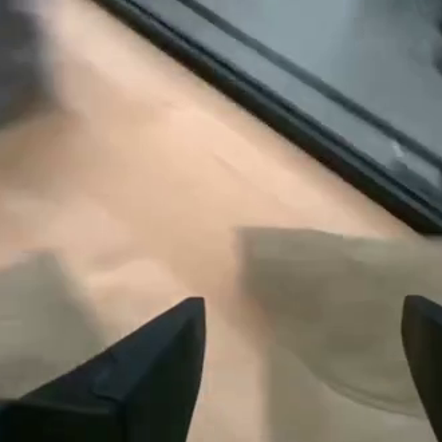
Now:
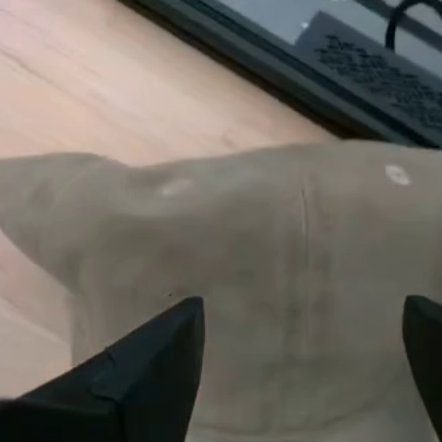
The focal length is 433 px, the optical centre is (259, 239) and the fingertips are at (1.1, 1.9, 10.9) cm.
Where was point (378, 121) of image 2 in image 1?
out of view
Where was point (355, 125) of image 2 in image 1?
[428, 223]
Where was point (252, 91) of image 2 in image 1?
[358, 195]
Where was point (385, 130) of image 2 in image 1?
out of view
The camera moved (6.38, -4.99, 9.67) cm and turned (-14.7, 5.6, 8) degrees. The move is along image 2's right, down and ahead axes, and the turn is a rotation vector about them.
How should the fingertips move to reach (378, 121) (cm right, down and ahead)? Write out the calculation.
Match in image 1: out of view, so can't triangulate
Estimated depth ≈ 22.7 cm
Right of the camera = (x - centre x) * depth / focal length = (378 - 259) * 22.7 / 433 = 6.2 cm
Down from the camera = (y - centre y) * depth / focal length = (121 - 239) * 22.7 / 433 = -6.2 cm
Offset = (right, down, depth) - fingertips = (6.2, -6.2, 22.7) - (1.1, 1.9, 10.9) = (5.1, -8.1, 11.8) cm
Between the fingers? no
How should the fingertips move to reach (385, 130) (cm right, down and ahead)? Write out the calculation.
Match in image 1: out of view, so can't triangulate
Estimated depth ≈ 22.6 cm
Right of the camera = (x - centre x) * depth / focal length = (385 - 259) * 22.6 / 433 = 6.6 cm
Down from the camera = (y - centre y) * depth / focal length = (130 - 239) * 22.6 / 433 = -5.7 cm
Offset = (right, down, depth) - fingertips = (6.6, -5.7, 22.6) - (1.1, 1.9, 10.9) = (5.5, -7.6, 11.7) cm
Between the fingers? no
